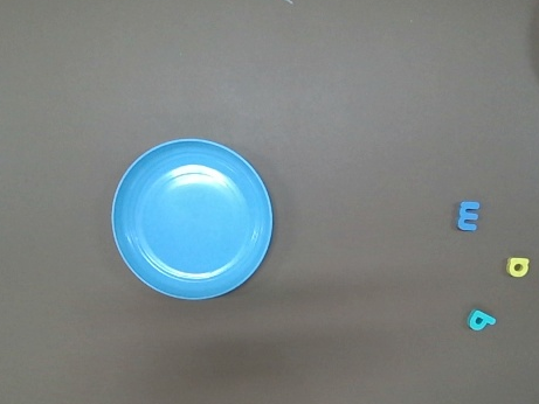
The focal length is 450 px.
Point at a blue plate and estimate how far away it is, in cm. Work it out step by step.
Pixel: (192, 208)
Opposite edges: (192, 139), (192, 299)
Span in pixels = 299 - 139 = 160 px
True span ~ 19.7 cm
Depth = focal length * true span / span in pixels = 450 * 19.7 / 160 = 55.4 cm
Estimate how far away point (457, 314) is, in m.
0.59
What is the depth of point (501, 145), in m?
0.56
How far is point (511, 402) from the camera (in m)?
0.61
